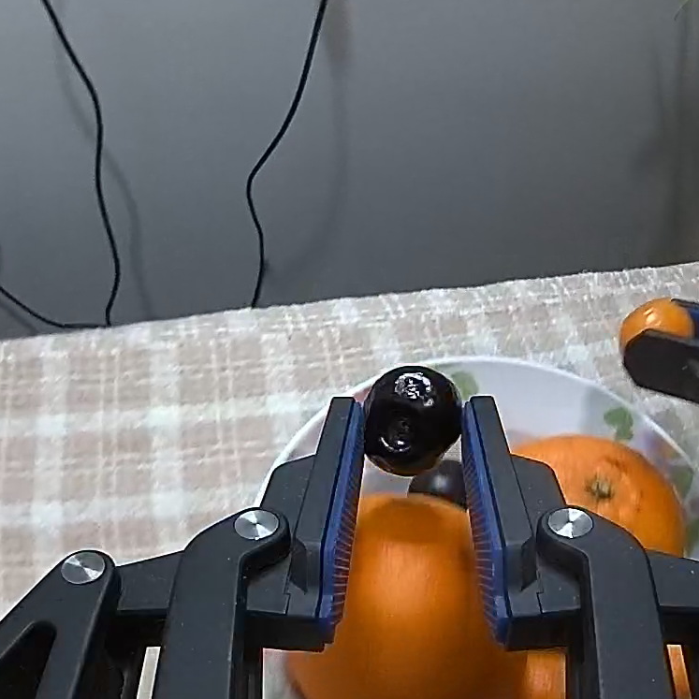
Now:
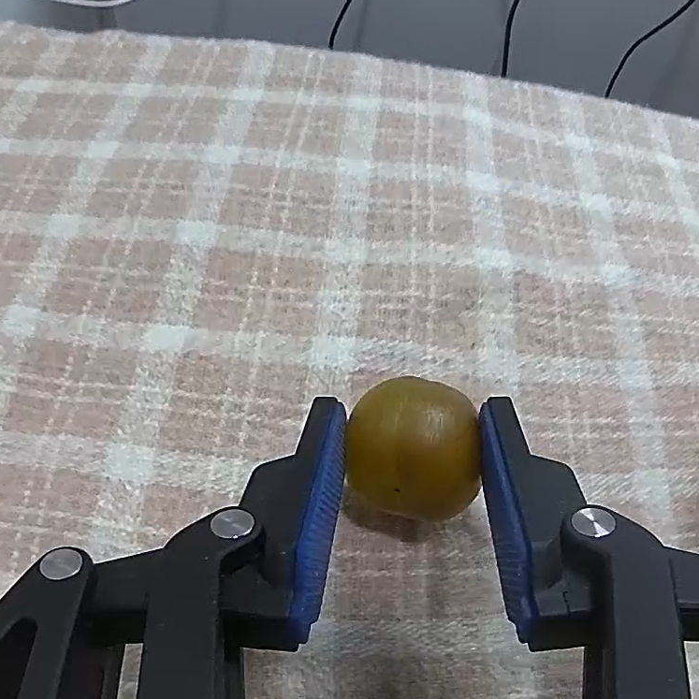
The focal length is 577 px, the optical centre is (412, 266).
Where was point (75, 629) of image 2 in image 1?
on the gripper
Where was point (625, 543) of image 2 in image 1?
on the gripper
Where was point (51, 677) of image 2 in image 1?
on the gripper
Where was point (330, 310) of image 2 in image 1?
out of view
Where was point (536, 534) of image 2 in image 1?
on the gripper
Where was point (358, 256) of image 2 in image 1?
out of view
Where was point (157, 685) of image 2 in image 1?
on the gripper
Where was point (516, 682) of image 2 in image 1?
out of view
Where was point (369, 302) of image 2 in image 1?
out of view
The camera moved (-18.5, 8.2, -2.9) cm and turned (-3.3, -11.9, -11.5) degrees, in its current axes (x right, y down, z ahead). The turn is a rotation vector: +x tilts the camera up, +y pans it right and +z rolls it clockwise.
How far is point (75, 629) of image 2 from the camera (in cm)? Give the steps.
In image 1: it moves with the camera, so can't triangulate
Estimated depth ≈ 5.3 cm
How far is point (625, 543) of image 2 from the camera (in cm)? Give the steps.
In image 1: it moves with the camera, so can't triangulate
Estimated depth ≈ 7.2 cm
